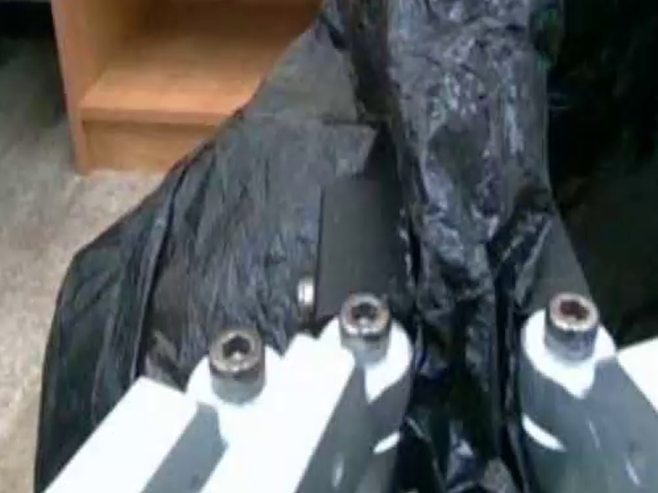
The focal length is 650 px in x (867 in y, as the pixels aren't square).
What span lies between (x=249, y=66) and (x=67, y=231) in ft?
0.880

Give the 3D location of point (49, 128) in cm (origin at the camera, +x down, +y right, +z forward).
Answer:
(-11.6, -36.2, 84.5)

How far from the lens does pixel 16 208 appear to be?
0.721 meters

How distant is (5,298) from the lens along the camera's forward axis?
62.1cm

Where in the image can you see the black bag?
[528,38]

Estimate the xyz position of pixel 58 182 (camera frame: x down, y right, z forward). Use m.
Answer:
(-0.057, -0.312, 0.759)

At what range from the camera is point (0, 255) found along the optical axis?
66.7cm

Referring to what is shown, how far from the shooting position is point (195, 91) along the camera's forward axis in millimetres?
771

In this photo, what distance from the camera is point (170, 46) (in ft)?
2.803

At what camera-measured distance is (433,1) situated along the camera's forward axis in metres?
0.124

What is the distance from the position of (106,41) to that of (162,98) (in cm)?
10.8

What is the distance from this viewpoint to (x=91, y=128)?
2.478 feet

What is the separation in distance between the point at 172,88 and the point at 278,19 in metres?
0.228

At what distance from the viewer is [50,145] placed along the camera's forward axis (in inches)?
32.06
